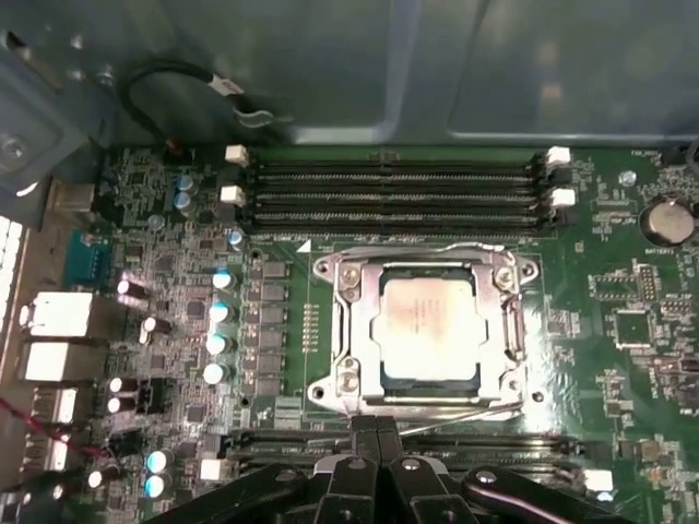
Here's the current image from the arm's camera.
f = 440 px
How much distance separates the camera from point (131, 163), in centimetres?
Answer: 21.7cm
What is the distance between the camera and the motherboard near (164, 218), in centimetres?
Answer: 20.9cm
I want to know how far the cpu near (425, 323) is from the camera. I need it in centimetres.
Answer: 18.6cm
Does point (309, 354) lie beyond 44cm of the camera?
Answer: No
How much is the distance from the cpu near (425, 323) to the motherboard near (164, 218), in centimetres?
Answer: 13.3cm
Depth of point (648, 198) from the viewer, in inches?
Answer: 8.1in
